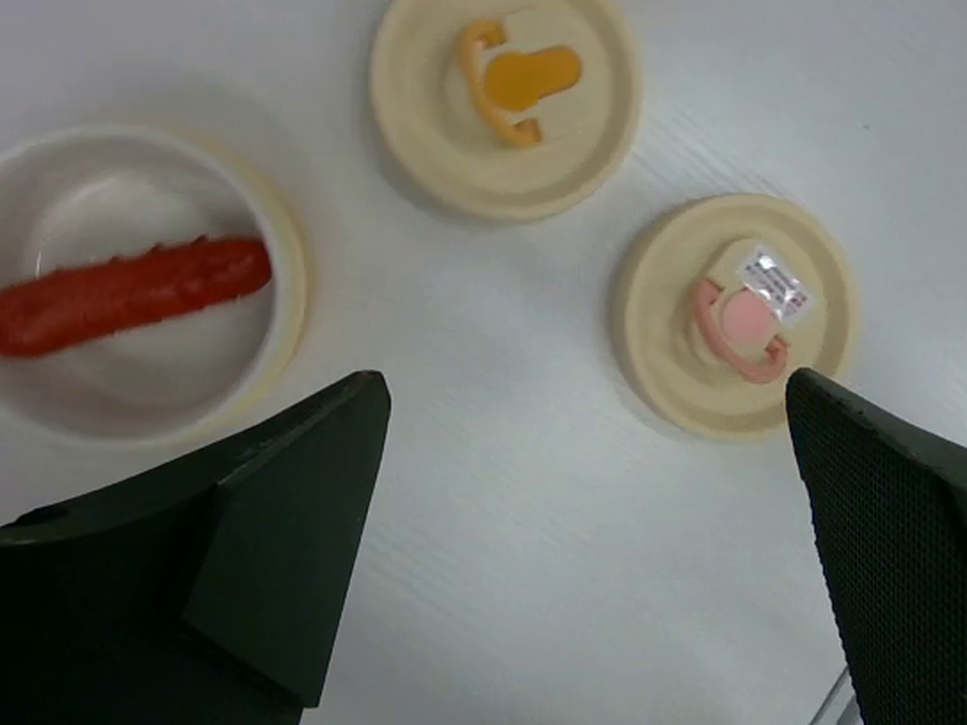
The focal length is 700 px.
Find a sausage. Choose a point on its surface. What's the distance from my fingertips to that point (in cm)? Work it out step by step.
Where the fingertips would meet: pixel (580, 389), depth: about 14.9 cm
Sausage: pixel (132, 297), depth: about 24.2 cm
Ahead = object depth - fingertip depth = 24.2 - 14.9 = 9.3 cm
Right of the fingertips: about -15.7 cm
Down from the fingertips: about -2.0 cm
Straight-line distance = sqrt(ahead^2 + right^2 + down^2) = sqrt(9.3^2 + (-15.7)^2 + (-2.0)^2) = 18.4 cm
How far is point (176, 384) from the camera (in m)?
0.274
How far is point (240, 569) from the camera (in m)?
0.089
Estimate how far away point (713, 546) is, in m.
0.338
